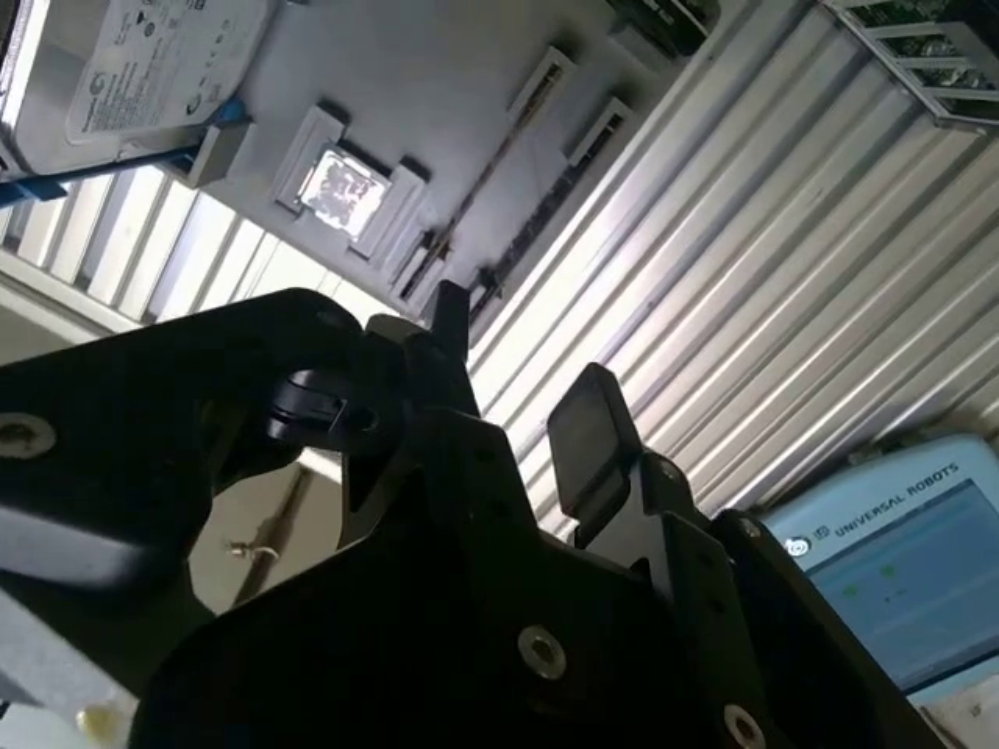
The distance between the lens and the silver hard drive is 7.4 inches.
